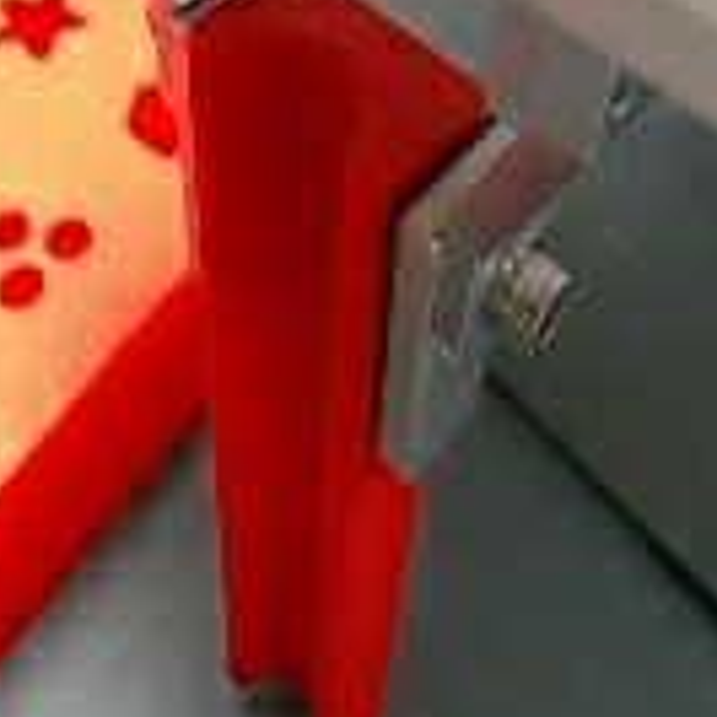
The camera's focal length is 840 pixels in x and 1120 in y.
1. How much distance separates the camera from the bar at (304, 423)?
It's about 17.3 cm away.
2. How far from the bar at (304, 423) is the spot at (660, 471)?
Best guess: 14.8 cm.
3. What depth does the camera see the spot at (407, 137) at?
Depth: 12.0 cm.
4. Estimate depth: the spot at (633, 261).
That's 28.2 cm.
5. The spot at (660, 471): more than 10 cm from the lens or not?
yes
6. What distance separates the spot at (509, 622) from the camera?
Estimated at 26.3 cm.
